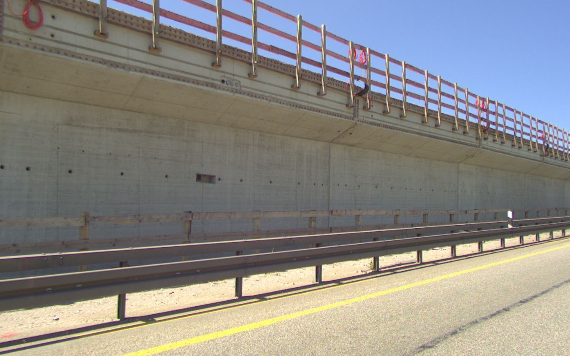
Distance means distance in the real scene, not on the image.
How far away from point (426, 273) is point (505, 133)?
1672cm

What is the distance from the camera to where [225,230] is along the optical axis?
10.9 metres

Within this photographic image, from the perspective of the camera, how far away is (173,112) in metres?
9.76

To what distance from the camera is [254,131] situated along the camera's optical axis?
38.8 ft

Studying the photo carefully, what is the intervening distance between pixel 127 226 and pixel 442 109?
13.5 metres

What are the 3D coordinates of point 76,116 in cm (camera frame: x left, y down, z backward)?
(429, -122, -828)

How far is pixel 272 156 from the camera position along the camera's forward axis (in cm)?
1230

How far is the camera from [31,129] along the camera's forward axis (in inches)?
302

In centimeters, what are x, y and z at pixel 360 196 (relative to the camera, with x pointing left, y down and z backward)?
(-265, 65, -1531)

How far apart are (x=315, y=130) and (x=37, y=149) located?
7976mm

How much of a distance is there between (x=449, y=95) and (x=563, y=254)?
25.8 ft

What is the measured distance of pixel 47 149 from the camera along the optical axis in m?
7.83

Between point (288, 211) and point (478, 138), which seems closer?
point (288, 211)

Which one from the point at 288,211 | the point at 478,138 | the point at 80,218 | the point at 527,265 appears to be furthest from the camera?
the point at 478,138

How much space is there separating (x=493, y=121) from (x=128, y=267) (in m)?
19.6

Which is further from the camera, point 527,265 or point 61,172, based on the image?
point 527,265

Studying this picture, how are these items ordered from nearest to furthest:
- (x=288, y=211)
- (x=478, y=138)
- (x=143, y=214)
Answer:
(x=143, y=214) < (x=288, y=211) < (x=478, y=138)

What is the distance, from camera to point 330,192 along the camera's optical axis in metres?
14.2

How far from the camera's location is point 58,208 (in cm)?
792

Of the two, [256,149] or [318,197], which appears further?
[318,197]

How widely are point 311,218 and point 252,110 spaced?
3138 mm

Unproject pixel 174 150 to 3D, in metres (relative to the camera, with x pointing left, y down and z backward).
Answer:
(2.67, -0.63, -9.91)

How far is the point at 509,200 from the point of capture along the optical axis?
25879 millimetres
